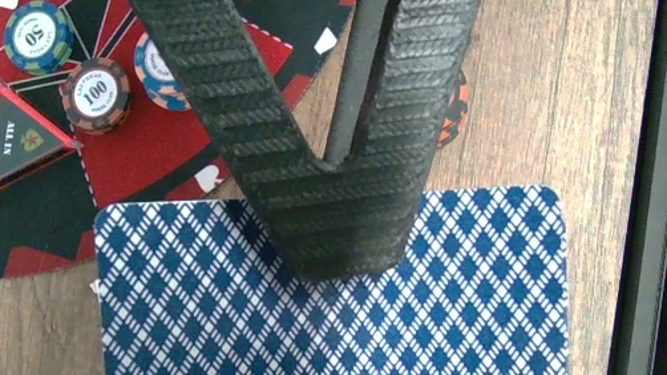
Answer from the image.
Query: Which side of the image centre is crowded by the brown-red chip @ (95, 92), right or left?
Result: left
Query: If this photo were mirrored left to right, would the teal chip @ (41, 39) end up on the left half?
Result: no
